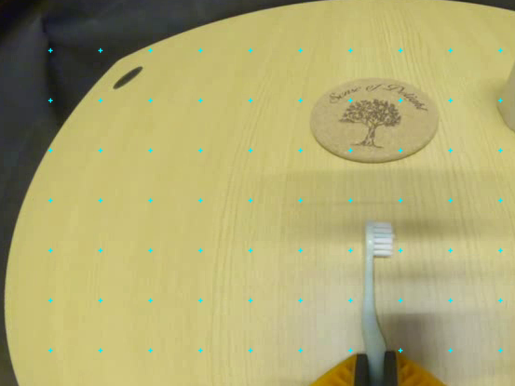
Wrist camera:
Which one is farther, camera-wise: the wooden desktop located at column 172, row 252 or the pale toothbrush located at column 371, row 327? The wooden desktop.
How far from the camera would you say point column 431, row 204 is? 14.9 cm.
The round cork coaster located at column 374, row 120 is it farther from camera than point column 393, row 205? Yes.
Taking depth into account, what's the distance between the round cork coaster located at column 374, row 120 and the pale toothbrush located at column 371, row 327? 15.4 cm.
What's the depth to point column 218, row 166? 22.2 cm.
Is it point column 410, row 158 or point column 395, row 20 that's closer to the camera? Point column 410, row 158.
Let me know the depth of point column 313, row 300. 14.7 cm.
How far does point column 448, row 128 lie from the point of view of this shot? 17.3 cm.
